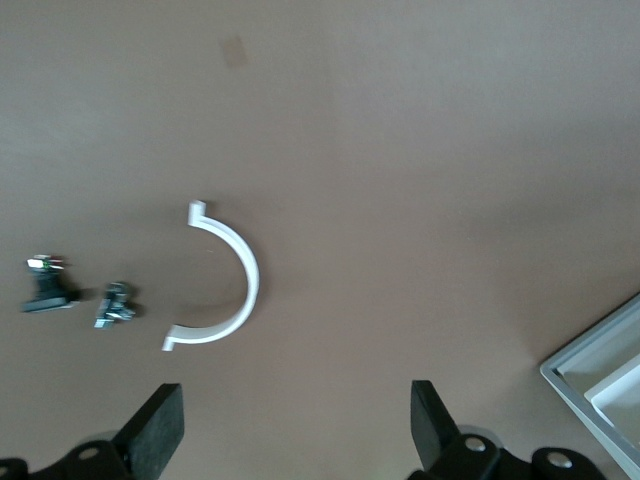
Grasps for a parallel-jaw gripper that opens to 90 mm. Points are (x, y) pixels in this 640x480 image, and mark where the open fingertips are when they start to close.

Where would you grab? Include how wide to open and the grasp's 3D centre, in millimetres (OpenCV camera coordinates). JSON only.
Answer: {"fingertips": [[240, 290], [264, 295]], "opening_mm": 30, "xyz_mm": [-88, 60, 483]}

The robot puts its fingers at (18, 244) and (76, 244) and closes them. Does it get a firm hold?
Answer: No

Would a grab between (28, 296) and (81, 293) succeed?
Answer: Yes

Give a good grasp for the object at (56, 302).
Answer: [[16, 297], [88, 285]]

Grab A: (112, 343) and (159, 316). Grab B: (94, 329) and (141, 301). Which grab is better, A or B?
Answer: B

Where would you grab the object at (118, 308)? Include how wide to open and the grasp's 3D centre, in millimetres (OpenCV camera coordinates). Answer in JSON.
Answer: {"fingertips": [[91, 320], [133, 290]], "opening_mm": 69, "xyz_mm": [-261, 76, 476]}

